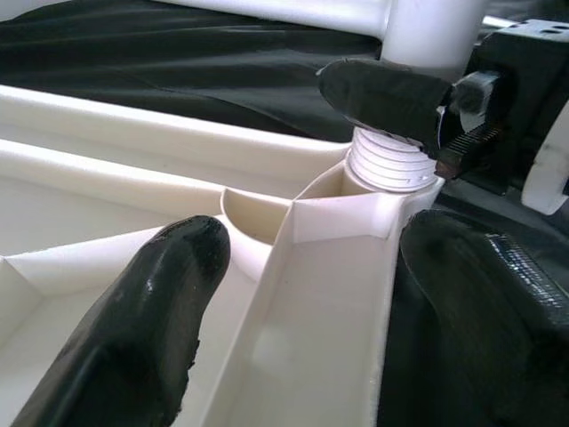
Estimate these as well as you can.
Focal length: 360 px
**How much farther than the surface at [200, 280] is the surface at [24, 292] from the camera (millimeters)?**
Approximately 99 mm.

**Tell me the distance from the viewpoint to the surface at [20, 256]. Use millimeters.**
173 mm, roughly.

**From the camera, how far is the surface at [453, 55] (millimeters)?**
132 mm, roughly.

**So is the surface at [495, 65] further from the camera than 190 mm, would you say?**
no

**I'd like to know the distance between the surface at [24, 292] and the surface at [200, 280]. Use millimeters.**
approx 153 mm

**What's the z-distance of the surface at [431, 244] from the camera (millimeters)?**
Around 86 mm.

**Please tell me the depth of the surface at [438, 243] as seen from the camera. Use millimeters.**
It's about 83 mm away.

